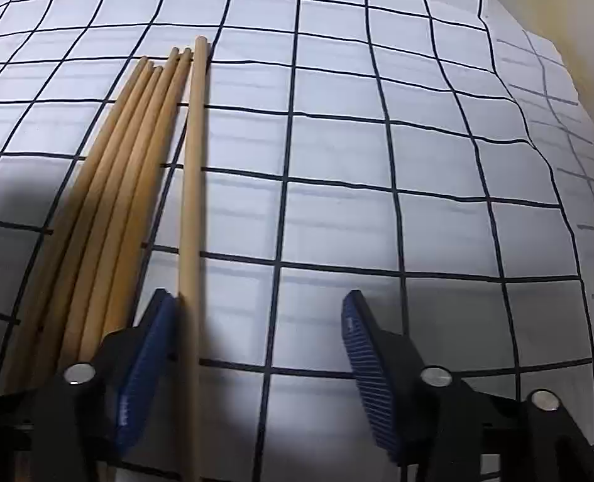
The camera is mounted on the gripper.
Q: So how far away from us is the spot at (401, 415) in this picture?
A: 72 millimeters
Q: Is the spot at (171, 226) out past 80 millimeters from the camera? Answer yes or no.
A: yes
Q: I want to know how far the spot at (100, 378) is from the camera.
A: 72 millimeters
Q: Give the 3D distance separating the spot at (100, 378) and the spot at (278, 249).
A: 83 millimeters
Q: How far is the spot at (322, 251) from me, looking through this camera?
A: 143 millimeters
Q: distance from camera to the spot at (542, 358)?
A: 129 millimeters
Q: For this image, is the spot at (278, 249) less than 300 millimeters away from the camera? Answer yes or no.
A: yes
